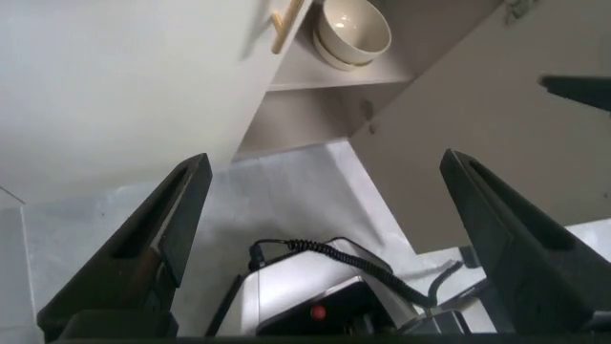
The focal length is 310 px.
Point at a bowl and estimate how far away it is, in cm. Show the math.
Location: (351, 31)
Endpoints: (313, 34), (390, 34)
Size in the image = 390 − 313 = 77 px
Real size ≈ 15.5 cm
Depth = focal length × real size / size in the image = 310 × 15.5 / 77 = 62.4 cm
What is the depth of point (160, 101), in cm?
41.6
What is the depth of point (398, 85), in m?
0.742
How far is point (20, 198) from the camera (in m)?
0.534
